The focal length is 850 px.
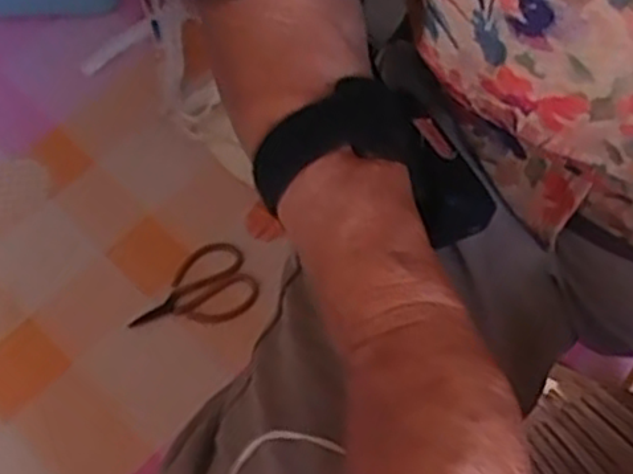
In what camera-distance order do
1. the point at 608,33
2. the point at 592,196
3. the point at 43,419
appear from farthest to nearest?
the point at 43,419
the point at 592,196
the point at 608,33

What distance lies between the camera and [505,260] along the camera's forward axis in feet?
1.262

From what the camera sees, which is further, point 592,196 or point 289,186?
point 592,196

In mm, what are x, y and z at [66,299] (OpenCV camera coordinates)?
(-230, 58, 777)

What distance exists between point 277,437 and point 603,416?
285 millimetres

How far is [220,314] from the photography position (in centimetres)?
77.4

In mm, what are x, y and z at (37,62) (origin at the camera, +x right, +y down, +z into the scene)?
(-281, -176, 847)

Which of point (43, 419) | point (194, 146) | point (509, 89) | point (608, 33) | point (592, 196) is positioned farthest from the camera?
point (194, 146)

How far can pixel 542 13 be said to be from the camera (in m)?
0.279

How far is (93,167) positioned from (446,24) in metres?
0.578

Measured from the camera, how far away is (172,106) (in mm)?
836

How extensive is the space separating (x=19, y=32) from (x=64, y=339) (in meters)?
0.326

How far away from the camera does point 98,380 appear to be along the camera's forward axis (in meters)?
0.754

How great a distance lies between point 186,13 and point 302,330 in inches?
21.97

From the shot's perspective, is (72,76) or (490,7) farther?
(72,76)

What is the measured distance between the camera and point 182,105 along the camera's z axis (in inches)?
32.68

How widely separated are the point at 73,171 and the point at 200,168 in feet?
0.428

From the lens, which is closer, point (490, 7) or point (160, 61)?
point (490, 7)

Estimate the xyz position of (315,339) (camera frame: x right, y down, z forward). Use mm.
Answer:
(0, 45, 375)

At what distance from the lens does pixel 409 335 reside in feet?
0.923

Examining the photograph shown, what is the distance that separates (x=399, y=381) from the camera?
0.275 metres

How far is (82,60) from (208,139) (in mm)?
163

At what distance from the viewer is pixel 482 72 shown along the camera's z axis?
0.322 m
